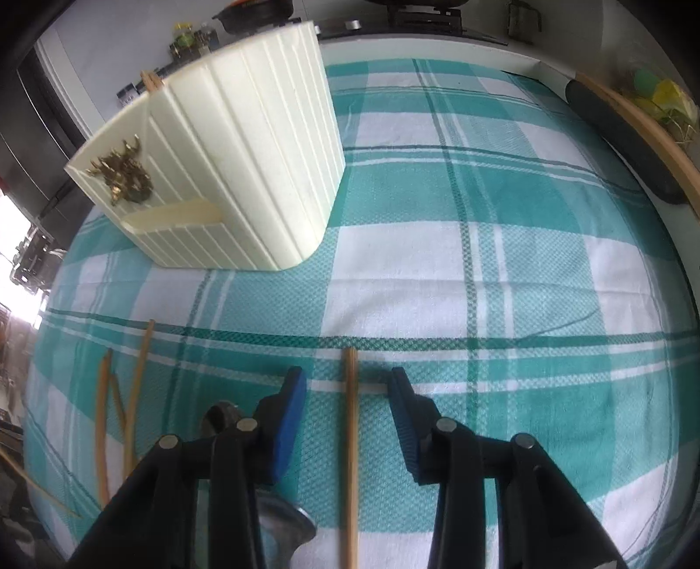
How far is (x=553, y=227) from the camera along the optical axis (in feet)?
0.465

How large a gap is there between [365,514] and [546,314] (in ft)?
0.458

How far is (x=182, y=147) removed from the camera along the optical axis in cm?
7.7

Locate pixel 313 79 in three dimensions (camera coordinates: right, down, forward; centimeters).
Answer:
(-1.8, -12.3, 10.9)

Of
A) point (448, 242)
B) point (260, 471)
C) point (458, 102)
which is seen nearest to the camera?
point (260, 471)

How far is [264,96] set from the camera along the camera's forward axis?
7.9 centimetres

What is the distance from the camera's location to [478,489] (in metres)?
0.048

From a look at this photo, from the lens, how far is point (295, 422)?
0.310 ft

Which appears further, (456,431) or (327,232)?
(327,232)

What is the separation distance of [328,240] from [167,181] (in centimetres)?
10.2

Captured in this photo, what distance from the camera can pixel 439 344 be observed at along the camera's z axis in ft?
0.411

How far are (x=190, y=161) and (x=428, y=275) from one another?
0.130 m

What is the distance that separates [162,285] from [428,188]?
0.216 meters

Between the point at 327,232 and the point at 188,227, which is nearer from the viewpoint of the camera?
the point at 188,227

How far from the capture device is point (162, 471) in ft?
0.167

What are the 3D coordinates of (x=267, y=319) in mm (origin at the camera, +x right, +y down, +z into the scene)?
(-44, 9, 148)

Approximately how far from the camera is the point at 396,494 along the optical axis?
9.8 cm
